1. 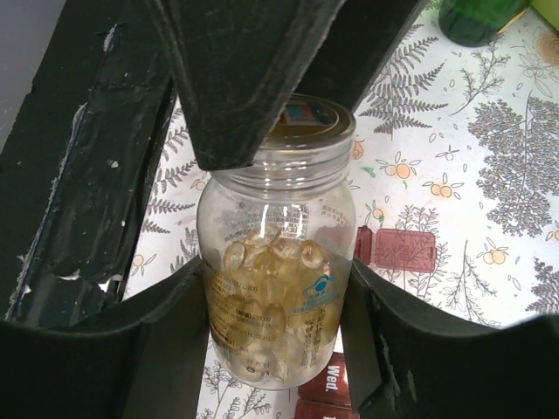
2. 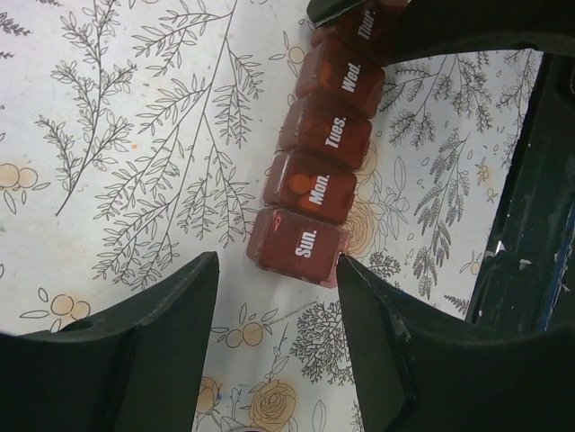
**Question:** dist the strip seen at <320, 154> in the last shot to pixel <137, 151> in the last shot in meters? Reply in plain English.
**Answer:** Roughly 0.086 m.

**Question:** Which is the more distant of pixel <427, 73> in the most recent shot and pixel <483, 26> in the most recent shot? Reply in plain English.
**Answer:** The more distant is pixel <427, 73> in the most recent shot.

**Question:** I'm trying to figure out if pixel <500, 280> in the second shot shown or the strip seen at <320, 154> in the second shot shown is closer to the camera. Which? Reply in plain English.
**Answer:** Closer: the strip seen at <320, 154> in the second shot shown

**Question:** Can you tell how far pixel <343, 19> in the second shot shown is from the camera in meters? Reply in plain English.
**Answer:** It's about 0.167 m away.

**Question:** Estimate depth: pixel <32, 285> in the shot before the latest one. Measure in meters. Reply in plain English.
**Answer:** About 0.250 m from the camera.

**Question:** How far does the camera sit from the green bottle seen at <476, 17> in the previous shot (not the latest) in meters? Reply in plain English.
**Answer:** The camera is 0.287 m from the green bottle seen at <476, 17> in the previous shot (not the latest).

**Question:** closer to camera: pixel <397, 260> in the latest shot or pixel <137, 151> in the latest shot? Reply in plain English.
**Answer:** Should be pixel <137, 151> in the latest shot.

